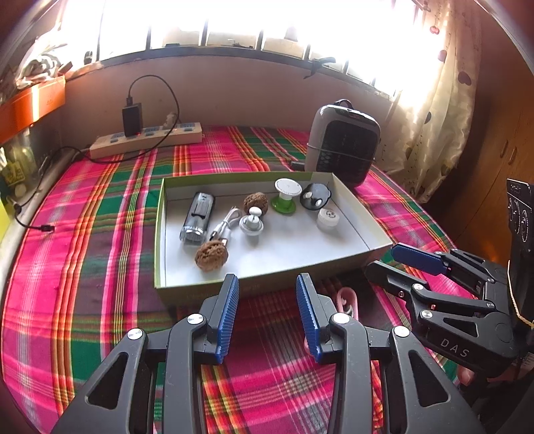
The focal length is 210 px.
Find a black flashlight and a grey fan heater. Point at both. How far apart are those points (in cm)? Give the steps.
Black flashlight: at (198, 216), depth: about 19.7 cm
Grey fan heater: at (343, 143), depth: about 28.2 cm
Difference in the image plane: about 22.1 cm
Depth difference = 28.2 - 19.7 = 8.5 cm
Straight-line distance = sqrt(difference in the image plane^2 + depth difference^2) = sqrt(22.1^2 + 8.5^2) = 23.7 cm
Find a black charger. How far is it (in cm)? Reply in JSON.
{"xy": [132, 120], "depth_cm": 30.8}
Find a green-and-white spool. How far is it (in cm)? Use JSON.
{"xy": [284, 196], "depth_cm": 25.0}
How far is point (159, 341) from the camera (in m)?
0.066
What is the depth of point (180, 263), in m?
0.179
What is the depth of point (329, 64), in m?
0.450
